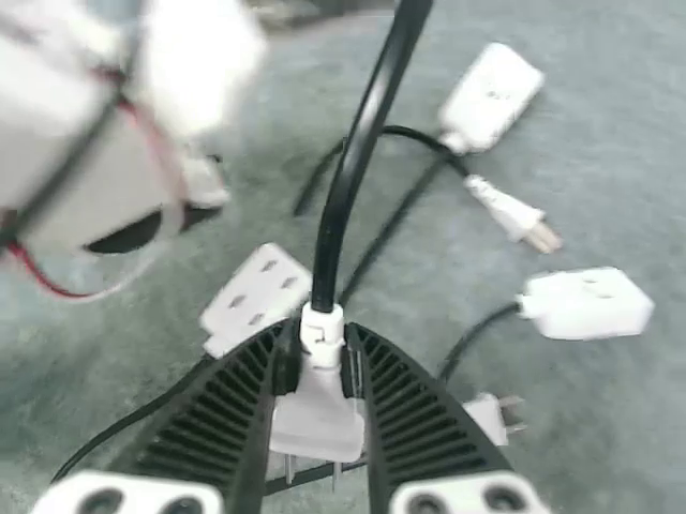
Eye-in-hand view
What distance is the grey desk near (x=600, y=161) from the camera at?
270 millimetres.
Could you check which is nearer to the camera, the surface at (x=553, y=191) or the surface at (x=604, y=333)?
The surface at (x=604, y=333).
From this vantage point, how far off is the surface at (x=492, y=28)?
279 millimetres.
If you stretched a string from the grey desk near (x=600, y=161) straight to the surface at (x=553, y=191), how long would it be?
34 millimetres.
Depth estimate for the surface at (x=540, y=191), please.
263 millimetres.
need distance the surface at (x=534, y=57) to the surface at (x=540, y=191)
80 millimetres.
Please estimate how far the surface at (x=492, y=28) lies from the surface at (x=604, y=333).
179 millimetres.
